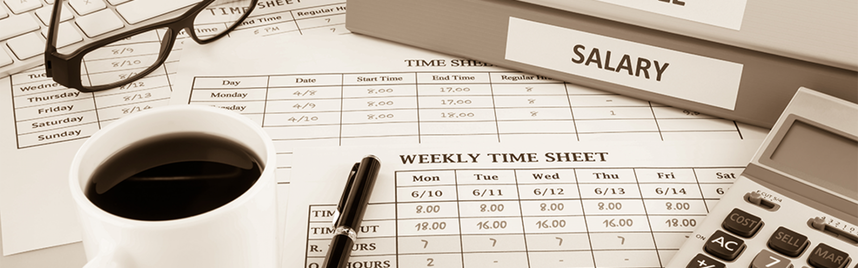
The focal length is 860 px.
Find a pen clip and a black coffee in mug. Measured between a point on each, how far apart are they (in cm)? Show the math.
Pen clip: at (345, 194), depth ≈ 42.8 cm
Black coffee in mug: at (173, 176), depth ≈ 34.7 cm
Offset in the image plane ≈ 6.3 cm
Depth offset = 42.8 − 34.7 = 8.1 cm
Distance = √(offset in the image plane² + depth offset²) = √(6.3² + 8.1²) = 10.3 cm
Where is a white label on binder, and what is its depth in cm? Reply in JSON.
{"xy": [625, 62], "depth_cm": 49.2}
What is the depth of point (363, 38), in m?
0.56
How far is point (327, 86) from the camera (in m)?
0.52
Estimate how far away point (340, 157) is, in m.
0.46
